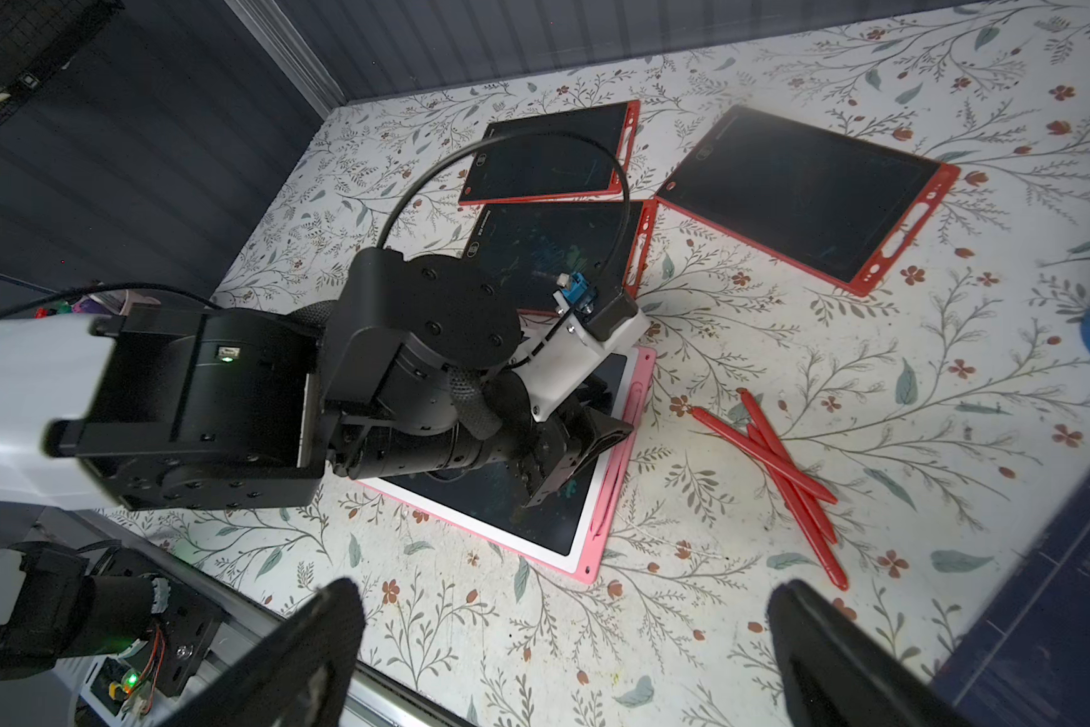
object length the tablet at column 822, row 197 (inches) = 8.7
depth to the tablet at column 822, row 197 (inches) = 15.2
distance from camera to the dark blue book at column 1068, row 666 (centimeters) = 21.7
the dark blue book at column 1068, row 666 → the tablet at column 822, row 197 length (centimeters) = 33.5
